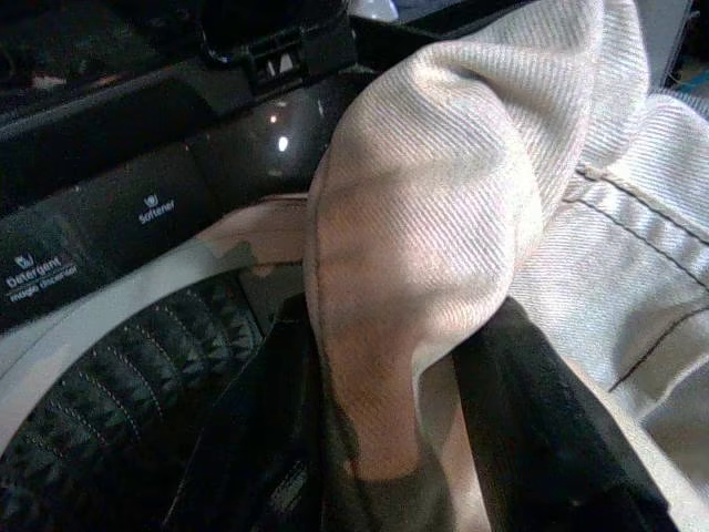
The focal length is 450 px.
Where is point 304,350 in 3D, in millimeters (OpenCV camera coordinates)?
(-9, 13, 72)

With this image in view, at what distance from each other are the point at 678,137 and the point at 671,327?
0.04 metres

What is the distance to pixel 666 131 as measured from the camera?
0.10m

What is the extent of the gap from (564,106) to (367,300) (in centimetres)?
4.8

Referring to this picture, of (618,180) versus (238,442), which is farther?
(618,180)

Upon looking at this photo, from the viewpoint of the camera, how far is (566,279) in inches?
4.00

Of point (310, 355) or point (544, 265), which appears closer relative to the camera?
point (310, 355)

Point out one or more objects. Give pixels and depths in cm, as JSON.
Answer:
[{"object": "cream twill garment", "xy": [442, 222], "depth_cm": 6.9}]

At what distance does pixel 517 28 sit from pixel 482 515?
0.289ft

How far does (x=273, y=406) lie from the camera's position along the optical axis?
2.52 inches

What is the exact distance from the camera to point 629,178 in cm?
10.0

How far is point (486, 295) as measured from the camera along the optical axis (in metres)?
0.07

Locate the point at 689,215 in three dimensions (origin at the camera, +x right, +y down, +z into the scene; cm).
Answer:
(7.8, -1.3, 10.5)

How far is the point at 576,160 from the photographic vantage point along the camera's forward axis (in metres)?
0.08

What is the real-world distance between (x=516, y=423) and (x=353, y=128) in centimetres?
5.4

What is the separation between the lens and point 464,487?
0.255ft

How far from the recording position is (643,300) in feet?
0.34
